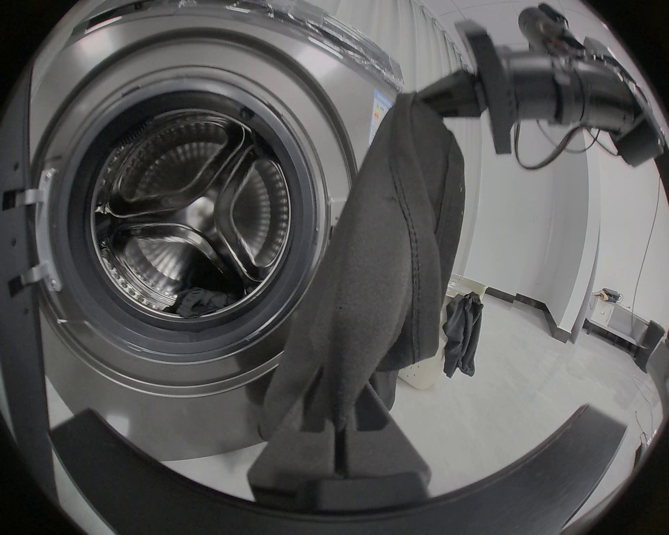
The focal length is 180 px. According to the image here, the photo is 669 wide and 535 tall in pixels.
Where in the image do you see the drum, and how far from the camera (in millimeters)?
[181,201], 328 millimeters

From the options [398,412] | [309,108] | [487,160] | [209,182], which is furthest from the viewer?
[487,160]

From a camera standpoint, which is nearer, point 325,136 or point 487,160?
point 325,136

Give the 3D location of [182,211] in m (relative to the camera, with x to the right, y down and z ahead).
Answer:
(-0.355, -0.130, 0.338)

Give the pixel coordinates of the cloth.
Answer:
(391,264)

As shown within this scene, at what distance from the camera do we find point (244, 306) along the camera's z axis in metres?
0.272

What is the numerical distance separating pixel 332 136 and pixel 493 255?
2475 mm

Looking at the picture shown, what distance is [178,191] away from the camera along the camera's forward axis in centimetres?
31.8

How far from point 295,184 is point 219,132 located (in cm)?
35.3

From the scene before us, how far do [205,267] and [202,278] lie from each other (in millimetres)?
34

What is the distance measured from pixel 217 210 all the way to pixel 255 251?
15.0 centimetres

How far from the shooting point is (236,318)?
255 millimetres

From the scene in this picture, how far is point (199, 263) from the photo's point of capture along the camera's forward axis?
40.5cm

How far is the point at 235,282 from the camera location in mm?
473

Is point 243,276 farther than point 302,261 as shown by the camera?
Yes

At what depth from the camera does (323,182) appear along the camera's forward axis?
0.752 ft

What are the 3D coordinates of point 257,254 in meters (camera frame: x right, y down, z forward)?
(-0.216, -0.035, 0.490)

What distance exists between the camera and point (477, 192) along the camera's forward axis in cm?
175.7

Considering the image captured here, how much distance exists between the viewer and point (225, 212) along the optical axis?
395 mm
